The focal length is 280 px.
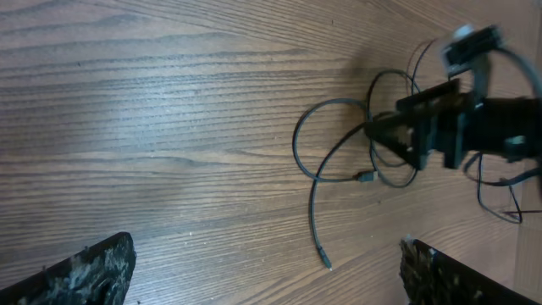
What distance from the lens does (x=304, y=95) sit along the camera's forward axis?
33.8 cm

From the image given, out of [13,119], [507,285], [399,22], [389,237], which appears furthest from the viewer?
[507,285]

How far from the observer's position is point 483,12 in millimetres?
552

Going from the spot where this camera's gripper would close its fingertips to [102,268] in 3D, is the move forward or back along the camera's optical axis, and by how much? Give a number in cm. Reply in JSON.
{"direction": "back", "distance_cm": 1.7}

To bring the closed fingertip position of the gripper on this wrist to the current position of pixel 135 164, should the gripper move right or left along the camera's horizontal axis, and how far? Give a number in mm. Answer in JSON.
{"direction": "left", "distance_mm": 122}

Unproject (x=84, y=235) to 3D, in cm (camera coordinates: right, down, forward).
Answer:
(-15.9, 6.9, 23.0)

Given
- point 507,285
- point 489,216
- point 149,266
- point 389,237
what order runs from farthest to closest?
point 507,285, point 489,216, point 389,237, point 149,266

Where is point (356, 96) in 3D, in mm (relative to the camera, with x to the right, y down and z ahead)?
(119, -80, 385)

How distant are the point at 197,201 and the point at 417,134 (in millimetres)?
235

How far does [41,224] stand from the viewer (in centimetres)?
21.5

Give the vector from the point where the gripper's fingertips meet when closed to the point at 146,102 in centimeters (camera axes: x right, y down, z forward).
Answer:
(-11.3, -8.0, 15.2)

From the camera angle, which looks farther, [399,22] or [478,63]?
[399,22]

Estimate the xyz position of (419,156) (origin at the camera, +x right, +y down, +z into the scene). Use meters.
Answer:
(0.155, 0.004, 0.288)

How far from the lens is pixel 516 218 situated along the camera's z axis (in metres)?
0.737

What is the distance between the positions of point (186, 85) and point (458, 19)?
0.527 meters

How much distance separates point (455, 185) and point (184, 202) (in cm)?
53.5

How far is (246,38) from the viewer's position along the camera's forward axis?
0.960 ft

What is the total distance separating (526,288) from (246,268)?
0.873 meters

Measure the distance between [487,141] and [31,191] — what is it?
15.94 inches

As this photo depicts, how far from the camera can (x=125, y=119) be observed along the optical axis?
240mm

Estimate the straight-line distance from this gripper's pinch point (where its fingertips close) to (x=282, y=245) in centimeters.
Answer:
25.7

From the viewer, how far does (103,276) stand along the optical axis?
79mm

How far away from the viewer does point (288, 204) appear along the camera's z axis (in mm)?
339

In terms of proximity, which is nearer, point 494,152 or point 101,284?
point 101,284

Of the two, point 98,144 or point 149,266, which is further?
point 149,266

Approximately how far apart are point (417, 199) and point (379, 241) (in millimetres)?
112

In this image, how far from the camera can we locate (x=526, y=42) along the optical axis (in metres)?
0.673
